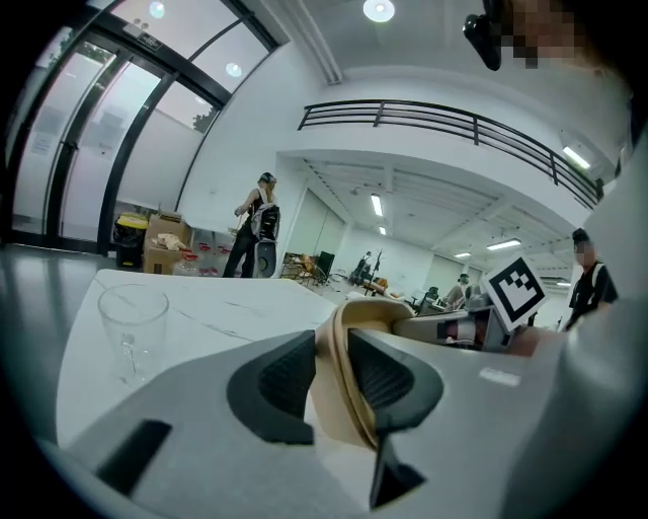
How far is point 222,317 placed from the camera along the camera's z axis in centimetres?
27.2

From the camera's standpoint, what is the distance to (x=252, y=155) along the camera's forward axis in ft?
7.029

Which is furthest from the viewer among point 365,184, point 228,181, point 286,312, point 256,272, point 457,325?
point 365,184

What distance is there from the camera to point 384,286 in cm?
502.4

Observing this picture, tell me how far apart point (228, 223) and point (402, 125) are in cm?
315.5

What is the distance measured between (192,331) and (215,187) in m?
2.474

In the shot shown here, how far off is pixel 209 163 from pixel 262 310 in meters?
2.482

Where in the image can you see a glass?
(132,329)

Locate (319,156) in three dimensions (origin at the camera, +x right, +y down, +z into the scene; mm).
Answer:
(-142, -1731, 2358)

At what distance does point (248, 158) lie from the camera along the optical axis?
83.04 inches

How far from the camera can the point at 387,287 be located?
16.353 ft

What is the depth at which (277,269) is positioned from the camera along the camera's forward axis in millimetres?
3540

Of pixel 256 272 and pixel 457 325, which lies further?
pixel 256 272

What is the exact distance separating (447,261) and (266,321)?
580.7 cm

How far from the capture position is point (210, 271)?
5.490ft

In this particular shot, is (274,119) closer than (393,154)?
No

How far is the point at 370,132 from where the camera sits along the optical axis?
178.8 centimetres

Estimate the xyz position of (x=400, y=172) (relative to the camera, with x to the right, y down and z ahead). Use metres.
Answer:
(1.257, -1.459, 2.311)
